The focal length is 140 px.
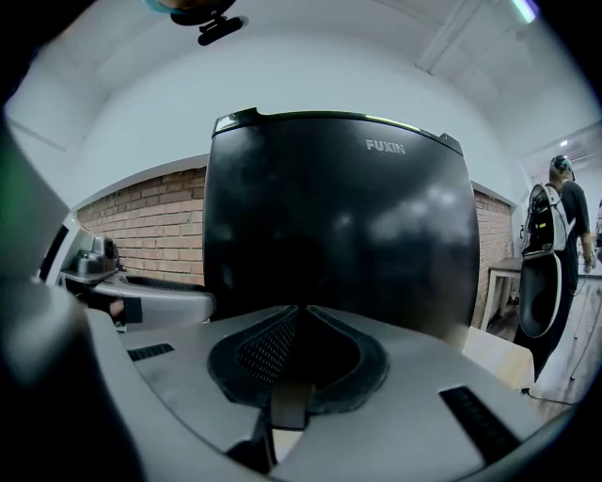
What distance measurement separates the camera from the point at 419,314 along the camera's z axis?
128mm

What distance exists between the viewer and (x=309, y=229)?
0.428ft

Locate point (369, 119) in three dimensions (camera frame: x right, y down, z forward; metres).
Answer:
(0.083, -0.143, 0.137)

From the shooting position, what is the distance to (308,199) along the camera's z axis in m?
0.133

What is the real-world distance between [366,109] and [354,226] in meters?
0.769

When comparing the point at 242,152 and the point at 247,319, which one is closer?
the point at 247,319

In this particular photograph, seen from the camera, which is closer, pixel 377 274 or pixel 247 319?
pixel 247 319

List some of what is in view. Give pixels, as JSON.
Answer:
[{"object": "backpack", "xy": [555, 246]}]

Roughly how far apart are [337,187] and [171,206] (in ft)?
2.767

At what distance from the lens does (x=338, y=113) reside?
0.448 ft

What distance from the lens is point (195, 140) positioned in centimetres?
46.7

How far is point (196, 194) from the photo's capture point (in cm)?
59.1

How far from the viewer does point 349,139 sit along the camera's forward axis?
13.5 centimetres

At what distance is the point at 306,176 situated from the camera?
133 mm

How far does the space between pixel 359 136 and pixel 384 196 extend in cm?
7.3

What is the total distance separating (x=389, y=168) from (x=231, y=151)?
176 millimetres

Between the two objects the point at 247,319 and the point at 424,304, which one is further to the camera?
the point at 424,304

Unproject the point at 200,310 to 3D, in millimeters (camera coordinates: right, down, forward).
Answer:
(-89, 66, 101)
